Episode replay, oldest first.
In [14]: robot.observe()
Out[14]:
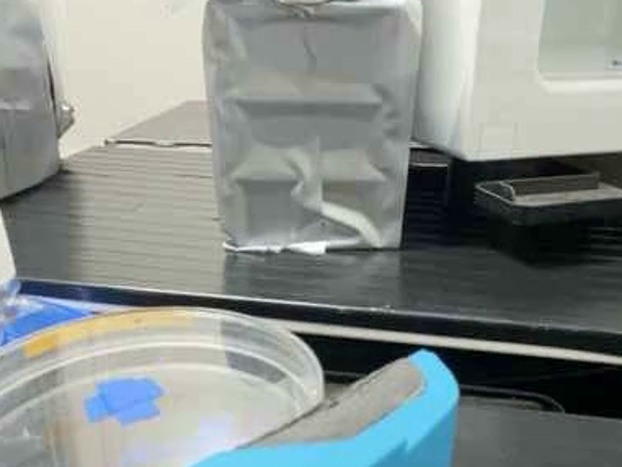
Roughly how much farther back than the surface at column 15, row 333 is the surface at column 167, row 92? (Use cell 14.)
108.2 centimetres.
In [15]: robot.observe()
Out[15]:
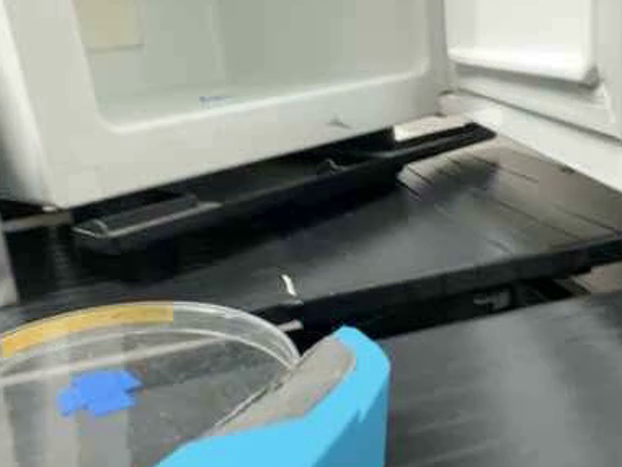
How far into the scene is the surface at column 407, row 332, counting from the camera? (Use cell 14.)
27.9 centimetres.
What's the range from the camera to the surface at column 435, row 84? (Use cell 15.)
55.3 centimetres.
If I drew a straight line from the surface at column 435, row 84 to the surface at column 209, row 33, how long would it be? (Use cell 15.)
26.3 centimetres.
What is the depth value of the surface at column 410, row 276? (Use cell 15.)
32.6 centimetres.
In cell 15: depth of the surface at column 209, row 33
71.2 centimetres.
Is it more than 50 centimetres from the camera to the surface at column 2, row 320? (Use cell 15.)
No.
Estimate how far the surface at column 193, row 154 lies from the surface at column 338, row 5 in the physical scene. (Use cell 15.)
23.8 centimetres.
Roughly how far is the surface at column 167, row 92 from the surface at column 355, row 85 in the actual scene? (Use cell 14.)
107.5 centimetres.
